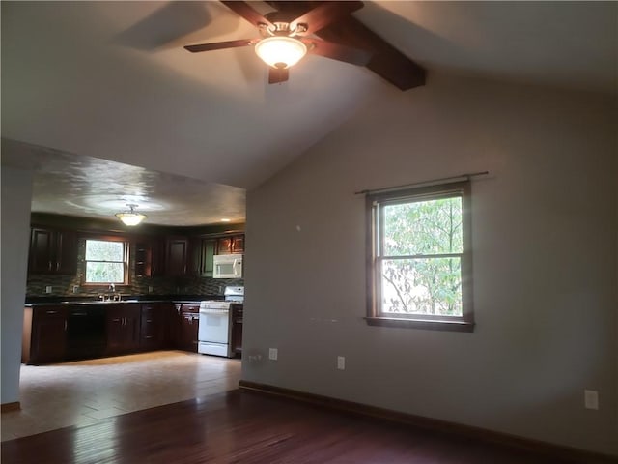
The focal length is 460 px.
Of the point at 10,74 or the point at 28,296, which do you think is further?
the point at 28,296

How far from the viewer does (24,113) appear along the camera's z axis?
3189 millimetres

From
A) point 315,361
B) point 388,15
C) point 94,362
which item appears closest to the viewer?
point 388,15

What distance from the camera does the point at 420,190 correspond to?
12.8ft

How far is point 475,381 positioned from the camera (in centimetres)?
348

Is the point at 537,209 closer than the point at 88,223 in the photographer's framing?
Yes

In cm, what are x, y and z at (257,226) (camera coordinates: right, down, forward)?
(-58, -6, 513)

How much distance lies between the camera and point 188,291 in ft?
29.8

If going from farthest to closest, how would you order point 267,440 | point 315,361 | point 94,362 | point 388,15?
point 94,362 → point 315,361 → point 267,440 → point 388,15

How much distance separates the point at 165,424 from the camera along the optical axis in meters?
3.70

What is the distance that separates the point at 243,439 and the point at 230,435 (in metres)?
0.14

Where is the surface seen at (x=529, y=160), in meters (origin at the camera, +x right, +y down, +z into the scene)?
(1.62, -0.52, 3.37)

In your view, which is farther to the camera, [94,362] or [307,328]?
[94,362]

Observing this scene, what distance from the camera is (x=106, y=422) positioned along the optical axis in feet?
12.3

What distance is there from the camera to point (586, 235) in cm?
308

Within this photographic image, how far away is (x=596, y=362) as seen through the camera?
299cm

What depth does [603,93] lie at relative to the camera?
3049mm

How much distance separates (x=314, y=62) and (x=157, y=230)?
240 inches

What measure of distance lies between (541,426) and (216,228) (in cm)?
640

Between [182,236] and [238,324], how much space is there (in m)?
2.47

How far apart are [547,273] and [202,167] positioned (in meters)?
3.12

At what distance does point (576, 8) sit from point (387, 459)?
279 centimetres

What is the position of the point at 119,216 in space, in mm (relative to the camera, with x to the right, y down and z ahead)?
(-2681, -225, 6508)
